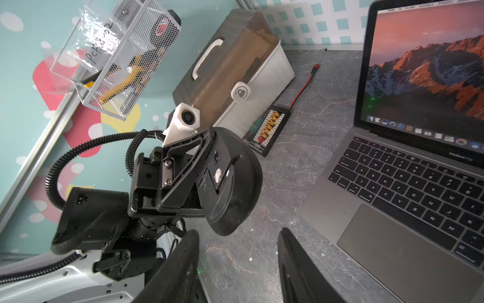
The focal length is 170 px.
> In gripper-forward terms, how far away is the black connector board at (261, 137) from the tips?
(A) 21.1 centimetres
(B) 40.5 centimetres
B
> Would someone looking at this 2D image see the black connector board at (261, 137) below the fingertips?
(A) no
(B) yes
A
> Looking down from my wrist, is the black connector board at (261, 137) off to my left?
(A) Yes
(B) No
B
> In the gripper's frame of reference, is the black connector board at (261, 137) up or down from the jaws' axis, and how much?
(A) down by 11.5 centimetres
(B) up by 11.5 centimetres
A
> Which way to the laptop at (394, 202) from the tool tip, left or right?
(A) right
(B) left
A
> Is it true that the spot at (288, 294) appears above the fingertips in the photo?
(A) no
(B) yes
A
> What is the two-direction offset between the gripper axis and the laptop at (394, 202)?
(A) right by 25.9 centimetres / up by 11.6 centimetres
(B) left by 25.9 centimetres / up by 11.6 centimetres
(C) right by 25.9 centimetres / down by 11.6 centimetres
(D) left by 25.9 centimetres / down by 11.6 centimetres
C
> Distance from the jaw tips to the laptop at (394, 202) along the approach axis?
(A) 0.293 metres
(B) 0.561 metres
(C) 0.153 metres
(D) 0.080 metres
C
